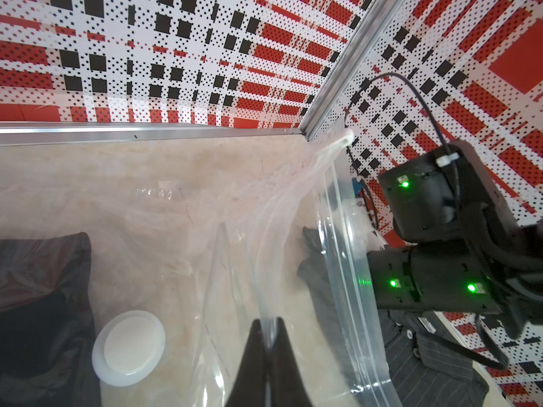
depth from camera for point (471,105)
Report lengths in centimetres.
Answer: 41.3 cm
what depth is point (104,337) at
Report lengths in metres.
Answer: 0.204 m
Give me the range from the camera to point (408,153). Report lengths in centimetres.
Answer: 49.9 cm
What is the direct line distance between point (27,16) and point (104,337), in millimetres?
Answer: 330 mm
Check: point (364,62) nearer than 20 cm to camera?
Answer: no
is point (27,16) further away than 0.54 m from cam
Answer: no
